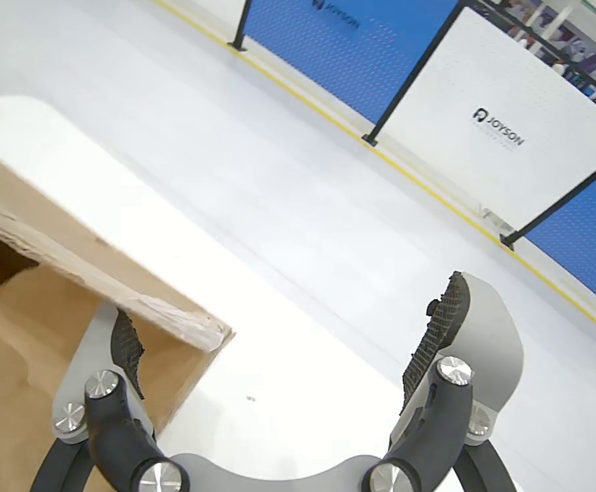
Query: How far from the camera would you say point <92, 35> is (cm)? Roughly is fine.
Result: 192 cm from the camera.
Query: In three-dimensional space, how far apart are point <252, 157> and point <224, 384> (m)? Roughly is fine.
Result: Roughly 1.57 m.
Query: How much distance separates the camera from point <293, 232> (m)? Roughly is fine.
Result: About 1.52 m from the camera.
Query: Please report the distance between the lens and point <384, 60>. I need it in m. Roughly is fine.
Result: 2.39 m.
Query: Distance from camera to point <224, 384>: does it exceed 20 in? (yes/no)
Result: no
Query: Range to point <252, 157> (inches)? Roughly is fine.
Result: The depth is 70 in.
